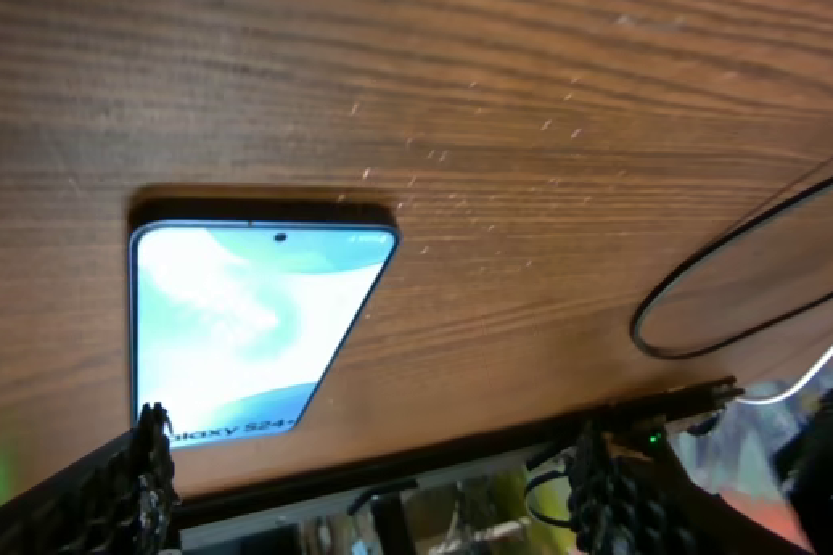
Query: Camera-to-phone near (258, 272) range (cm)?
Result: Approx. 15.5 cm
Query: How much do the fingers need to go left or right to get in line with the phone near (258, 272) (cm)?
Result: Left by 3.5 cm
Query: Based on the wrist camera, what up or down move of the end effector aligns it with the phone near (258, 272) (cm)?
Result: Up by 0.2 cm
